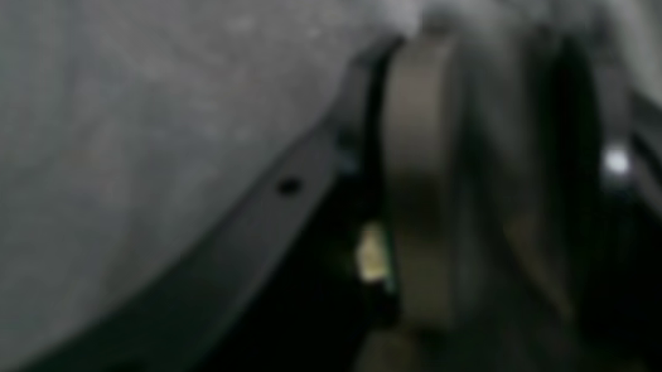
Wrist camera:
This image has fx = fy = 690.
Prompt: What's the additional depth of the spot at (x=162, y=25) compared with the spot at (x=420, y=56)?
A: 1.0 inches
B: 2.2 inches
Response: A: 1.0 inches

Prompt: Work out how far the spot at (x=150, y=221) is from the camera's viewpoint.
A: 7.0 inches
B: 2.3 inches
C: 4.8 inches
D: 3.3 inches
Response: C: 4.8 inches

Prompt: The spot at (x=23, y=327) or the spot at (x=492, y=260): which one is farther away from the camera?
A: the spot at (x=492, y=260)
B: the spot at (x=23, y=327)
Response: B: the spot at (x=23, y=327)

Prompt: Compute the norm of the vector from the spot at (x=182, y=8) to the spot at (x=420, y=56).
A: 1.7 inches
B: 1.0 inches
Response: A: 1.7 inches

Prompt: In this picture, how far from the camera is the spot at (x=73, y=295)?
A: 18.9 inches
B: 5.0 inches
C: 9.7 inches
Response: B: 5.0 inches

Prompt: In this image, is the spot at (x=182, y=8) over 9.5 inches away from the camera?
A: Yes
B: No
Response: B: No

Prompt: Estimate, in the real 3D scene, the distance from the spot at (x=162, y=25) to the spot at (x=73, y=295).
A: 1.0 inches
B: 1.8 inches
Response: B: 1.8 inches

